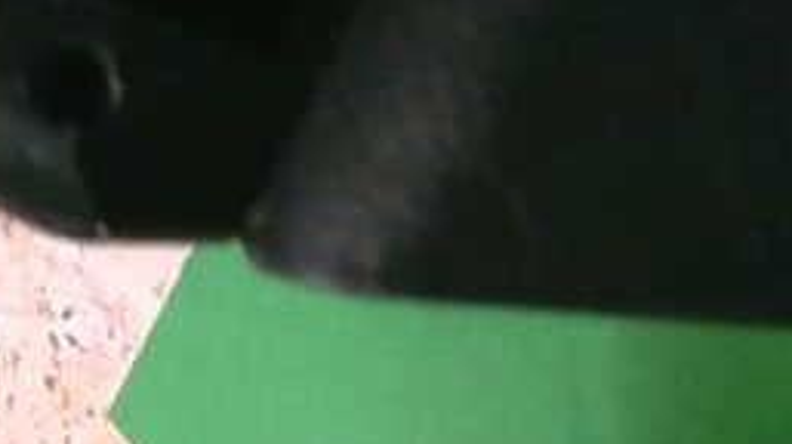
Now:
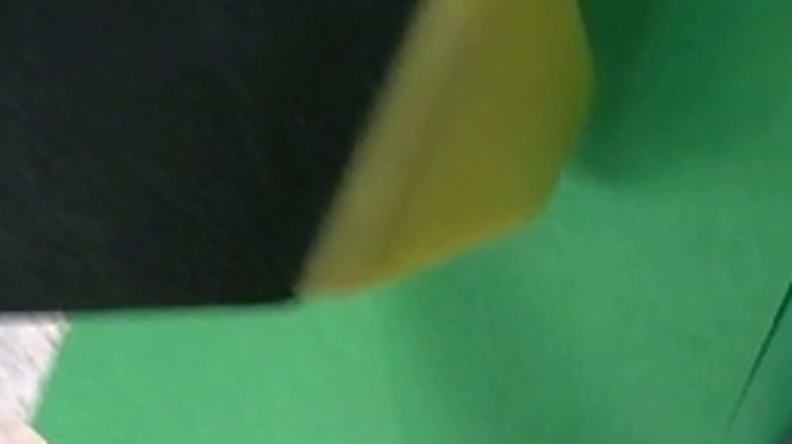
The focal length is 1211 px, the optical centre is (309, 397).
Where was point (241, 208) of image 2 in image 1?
moved
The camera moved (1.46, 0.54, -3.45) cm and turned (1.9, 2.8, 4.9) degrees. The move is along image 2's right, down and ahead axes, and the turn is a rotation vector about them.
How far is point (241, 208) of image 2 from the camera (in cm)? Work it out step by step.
Same point in image 1: it moved, so can't triangulate
Depth ~ 8.6 cm
